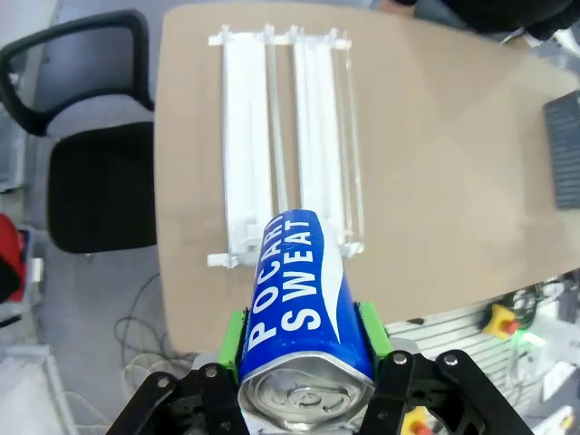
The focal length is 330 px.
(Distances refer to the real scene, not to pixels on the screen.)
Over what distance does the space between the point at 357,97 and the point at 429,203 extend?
0.758 ft

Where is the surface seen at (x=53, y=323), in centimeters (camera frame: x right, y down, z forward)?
(-116.0, 42.7, 121.9)

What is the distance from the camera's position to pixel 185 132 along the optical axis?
476 millimetres

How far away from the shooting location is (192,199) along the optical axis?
48.2 centimetres

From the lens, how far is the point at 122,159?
0.92m

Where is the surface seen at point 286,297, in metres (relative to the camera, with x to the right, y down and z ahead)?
(-0.004, 0.024, 0.124)

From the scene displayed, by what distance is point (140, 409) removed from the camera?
8.3 cm

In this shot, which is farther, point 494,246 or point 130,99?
point 130,99

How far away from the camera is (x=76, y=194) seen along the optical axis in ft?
2.90

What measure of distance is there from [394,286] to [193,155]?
0.41m

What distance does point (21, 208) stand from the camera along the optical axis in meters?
1.17

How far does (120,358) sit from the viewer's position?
1.29 metres

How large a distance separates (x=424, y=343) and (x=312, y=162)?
52.7cm

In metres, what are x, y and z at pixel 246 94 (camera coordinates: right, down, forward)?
(-0.081, -0.224, 0.488)

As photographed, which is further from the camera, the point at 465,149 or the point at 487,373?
the point at 487,373

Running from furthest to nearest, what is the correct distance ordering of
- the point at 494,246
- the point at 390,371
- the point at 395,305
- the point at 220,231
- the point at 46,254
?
the point at 46,254, the point at 494,246, the point at 395,305, the point at 220,231, the point at 390,371

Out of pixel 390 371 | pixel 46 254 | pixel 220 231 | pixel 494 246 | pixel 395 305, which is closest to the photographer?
pixel 390 371

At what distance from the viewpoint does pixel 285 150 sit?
508 mm

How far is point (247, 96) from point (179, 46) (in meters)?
0.15

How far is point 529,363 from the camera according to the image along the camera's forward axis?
2.529ft

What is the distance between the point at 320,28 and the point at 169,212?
415 millimetres

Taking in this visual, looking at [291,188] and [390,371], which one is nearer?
[390,371]

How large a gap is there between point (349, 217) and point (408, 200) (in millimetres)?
118
